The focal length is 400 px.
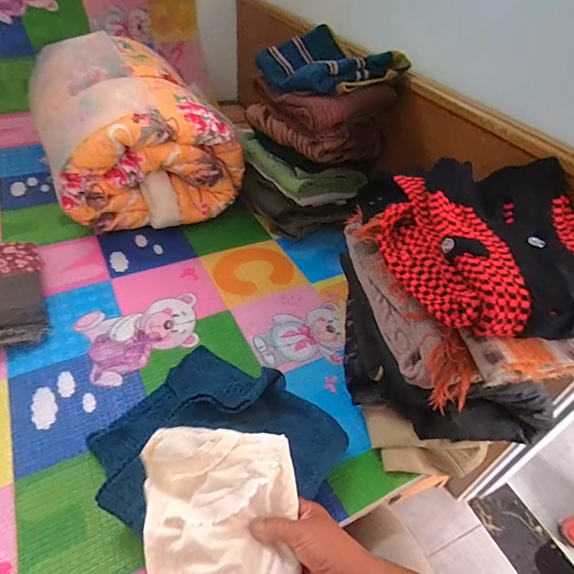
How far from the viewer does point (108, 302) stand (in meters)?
0.835

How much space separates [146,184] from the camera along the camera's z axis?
990 mm

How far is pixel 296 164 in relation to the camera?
958mm

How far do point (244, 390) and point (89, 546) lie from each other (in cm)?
28.1

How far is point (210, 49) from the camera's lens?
6.761 feet

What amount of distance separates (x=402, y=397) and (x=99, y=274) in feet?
2.217

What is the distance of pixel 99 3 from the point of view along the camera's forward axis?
1.426 m

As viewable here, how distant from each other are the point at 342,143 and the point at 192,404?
2.014 feet

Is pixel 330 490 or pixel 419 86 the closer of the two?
pixel 330 490

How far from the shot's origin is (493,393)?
1.851ft

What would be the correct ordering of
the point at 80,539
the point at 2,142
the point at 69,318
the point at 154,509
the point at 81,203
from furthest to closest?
1. the point at 2,142
2. the point at 81,203
3. the point at 69,318
4. the point at 80,539
5. the point at 154,509

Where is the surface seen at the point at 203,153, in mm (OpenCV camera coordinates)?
(-205, -328, 987)

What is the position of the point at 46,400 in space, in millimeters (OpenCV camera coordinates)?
(-398, 188, 662)

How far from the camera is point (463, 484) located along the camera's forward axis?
111.5cm

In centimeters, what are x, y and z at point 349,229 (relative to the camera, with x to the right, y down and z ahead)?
(11.4, -10.5, 73.2)

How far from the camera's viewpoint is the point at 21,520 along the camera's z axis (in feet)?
1.745

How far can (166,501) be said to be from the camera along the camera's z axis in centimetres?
43.0

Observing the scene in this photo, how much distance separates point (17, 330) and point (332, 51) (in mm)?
919

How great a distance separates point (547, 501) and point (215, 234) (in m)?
1.259

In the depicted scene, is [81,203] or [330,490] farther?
[81,203]

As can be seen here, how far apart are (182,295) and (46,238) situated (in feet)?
1.438

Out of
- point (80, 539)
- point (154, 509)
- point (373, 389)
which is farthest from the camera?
point (373, 389)

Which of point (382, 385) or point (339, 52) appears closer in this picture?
point (382, 385)
